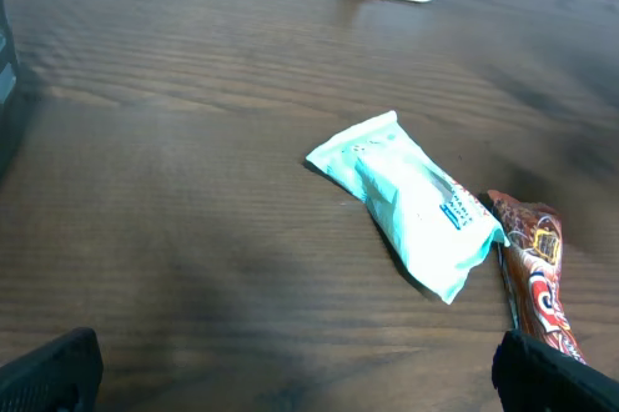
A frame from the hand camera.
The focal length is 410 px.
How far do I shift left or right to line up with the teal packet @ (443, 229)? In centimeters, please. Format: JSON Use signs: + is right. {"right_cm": 8}
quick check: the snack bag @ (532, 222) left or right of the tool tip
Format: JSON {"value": "right"}
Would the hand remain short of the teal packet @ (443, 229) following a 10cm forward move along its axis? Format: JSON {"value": true}
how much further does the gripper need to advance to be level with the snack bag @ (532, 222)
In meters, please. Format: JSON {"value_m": 0.15}
